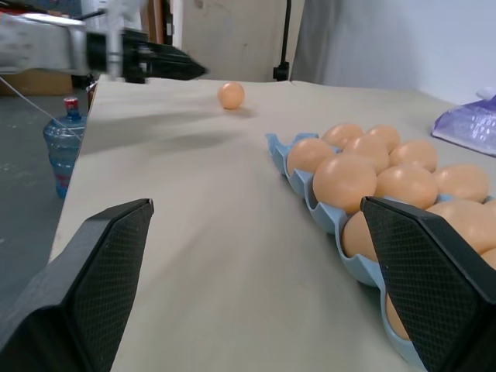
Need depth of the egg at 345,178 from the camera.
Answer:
I'd say 8 inches.
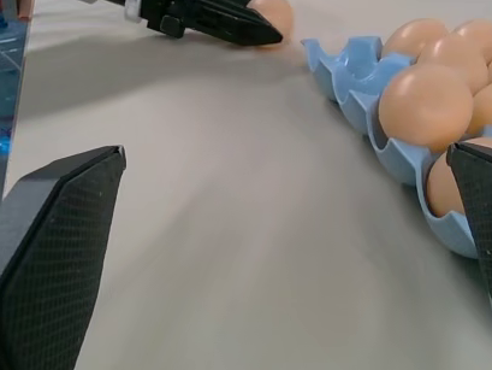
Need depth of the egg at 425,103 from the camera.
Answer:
I'd say 8 inches.
